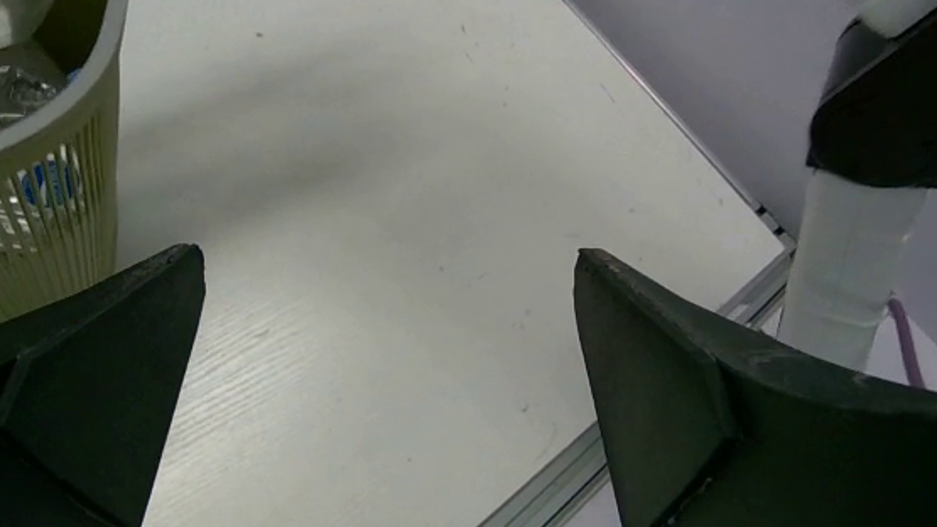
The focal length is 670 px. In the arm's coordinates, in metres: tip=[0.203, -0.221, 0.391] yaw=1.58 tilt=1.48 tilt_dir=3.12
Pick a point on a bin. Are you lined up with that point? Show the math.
Bin: pixel (0, 223)
Spot straight below the gripper: (224, 503)
Gap right in the picture ≈ -0.122 m
Gap up in the picture ≈ 0.067 m
Picture right, in the arm's axes = (cos(yaw), sin(yaw)) = (cos(1.58), sin(1.58)) = (-0.009, 1.000)
Picture up, in the arm's axes = (-sin(yaw), cos(yaw)) = (-1.000, -0.009)
Move = gap right · picture right + gap up · picture up = -0.122 · (-0.009, 1.000) + 0.067 · (-1.000, -0.009) = (-0.066, -0.123) m
Target = tip + move = (0.203, -0.221) + (-0.066, -0.123) = (0.137, -0.344) m
Distance to move = √((-0.066)² + (-0.123)²) = 0.140 m
Lined up (within 0.02 m)? 0.140 ≥ 0.02, so no
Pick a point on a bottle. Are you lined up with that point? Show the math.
Bottle: pixel (4, 86)
Spot straight below the gripper: (224, 503)
Gap right in the picture ≈ -0.148 m
Gap up in the picture ≈ 0.147 m
Picture right, in the arm's axes = (cos(yaw), sin(yaw)) = (cos(1.58), sin(1.58)) = (-0.009, 1.000)
Picture up, in the arm's axes = (-sin(yaw), cos(yaw)) = (-1.000, -0.009)
Move = gap right · picture right + gap up · picture up = -0.148 · (-0.009, 1.000) + 0.147 · (-1.000, -0.009) = (-0.146, -0.149) m
Target = tip + move = (0.203, -0.221) + (-0.146, -0.149) = (0.057, -0.370) m
Distance to move = √((-0.146)² + (-0.149)²) = 0.209 m
Lined up (within 0.02 m)? 0.209 ≥ 0.02, so no
